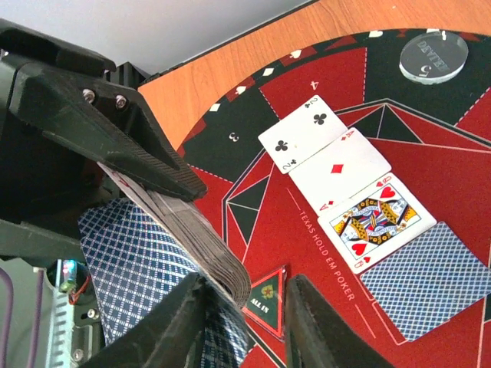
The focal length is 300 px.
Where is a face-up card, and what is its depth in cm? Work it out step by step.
Pixel: (343, 168)
Edges: (305, 196), (373, 147)
Apparent span = √((373 - 305)² + (196 - 147)²) = 84 px
Real span ≈ 8.5 cm
Depth = focal length × real span / apparent span = 300 × 8.5 / 84 = 30.4 cm
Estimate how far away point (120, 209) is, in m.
0.141
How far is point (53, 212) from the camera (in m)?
0.142
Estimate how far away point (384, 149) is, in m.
0.299
